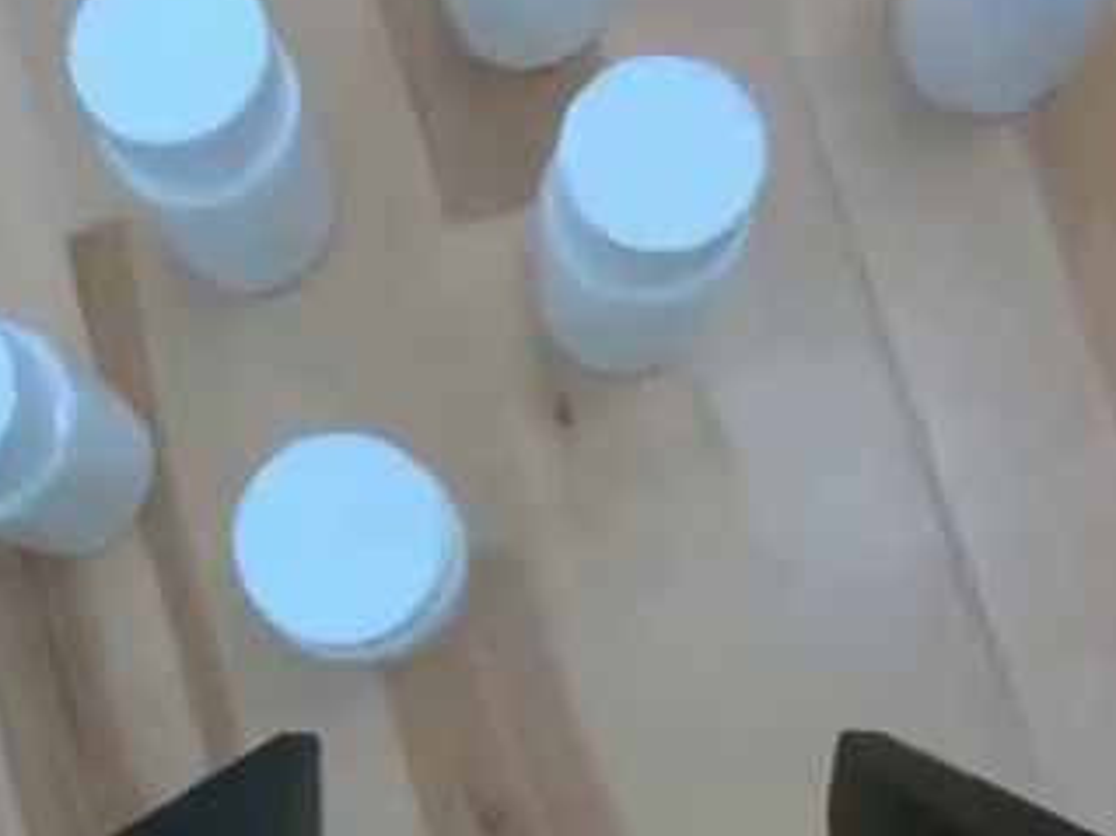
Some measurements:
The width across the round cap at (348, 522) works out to 3.7 centimeters.
